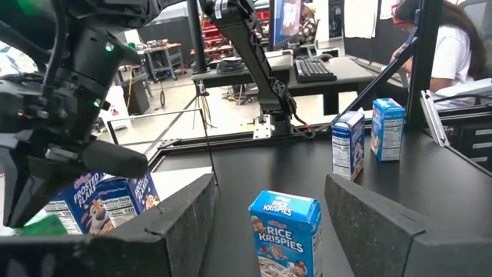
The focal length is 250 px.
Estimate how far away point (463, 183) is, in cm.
44.9
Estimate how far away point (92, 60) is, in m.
0.248
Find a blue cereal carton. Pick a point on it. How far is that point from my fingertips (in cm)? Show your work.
Where the fingertips would meet: pixel (271, 184), depth: about 11.0 cm
Blue cereal carton: pixel (284, 214), depth: about 26.8 cm
Ahead = object depth - fingertip depth = 26.8 - 11.0 = 15.8 cm
Right of the fingertips: about 2.9 cm
Down from the fingertips: about 6.0 cm
Straight-line distance = sqrt(ahead^2 + right^2 + down^2) = sqrt(15.8^2 + 2.9^2 + 6.0^2) = 17.1 cm
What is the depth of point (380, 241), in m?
0.069
